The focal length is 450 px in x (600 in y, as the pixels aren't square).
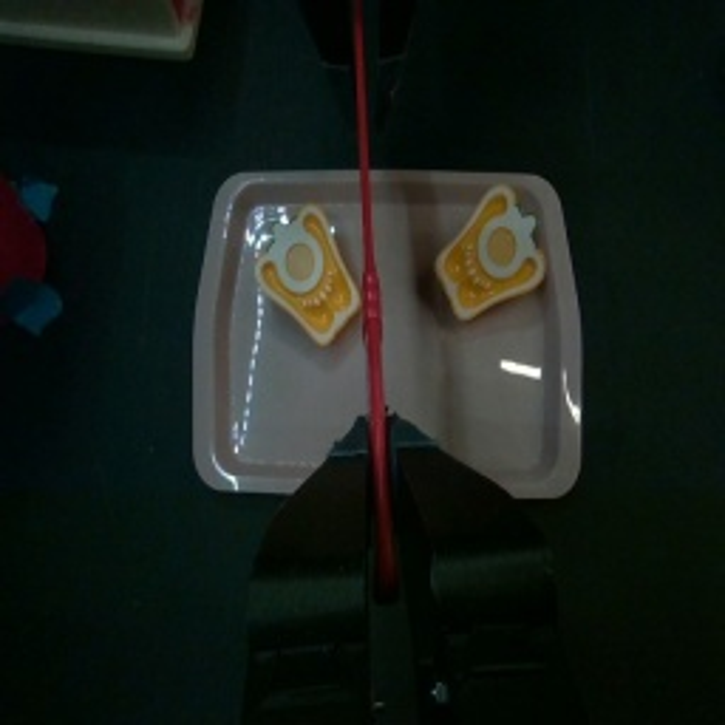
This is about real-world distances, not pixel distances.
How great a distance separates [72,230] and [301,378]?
0.530ft

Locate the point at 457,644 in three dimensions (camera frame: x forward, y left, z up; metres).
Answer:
(0.071, -0.015, -0.034)

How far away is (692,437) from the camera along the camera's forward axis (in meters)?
0.23

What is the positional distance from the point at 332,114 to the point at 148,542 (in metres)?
0.21

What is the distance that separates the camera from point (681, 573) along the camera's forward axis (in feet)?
0.72

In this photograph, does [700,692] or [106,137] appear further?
[106,137]

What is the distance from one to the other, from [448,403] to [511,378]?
0.04 meters

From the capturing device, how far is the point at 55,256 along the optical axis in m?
0.27

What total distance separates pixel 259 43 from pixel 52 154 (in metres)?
0.14

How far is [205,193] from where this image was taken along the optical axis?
269 mm

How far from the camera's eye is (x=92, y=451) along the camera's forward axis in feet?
0.80

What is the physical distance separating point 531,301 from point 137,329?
0.735 ft

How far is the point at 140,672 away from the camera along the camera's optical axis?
22.4 cm

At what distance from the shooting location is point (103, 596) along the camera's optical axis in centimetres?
23.1

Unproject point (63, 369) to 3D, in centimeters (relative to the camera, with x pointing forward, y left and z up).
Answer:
(25.4, 17.3, -0.2)

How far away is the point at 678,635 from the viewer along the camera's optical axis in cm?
21.5

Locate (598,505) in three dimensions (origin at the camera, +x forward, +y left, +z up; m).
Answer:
(0.227, -0.121, -0.054)

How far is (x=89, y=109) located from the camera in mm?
285

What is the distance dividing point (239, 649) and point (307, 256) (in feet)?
0.51
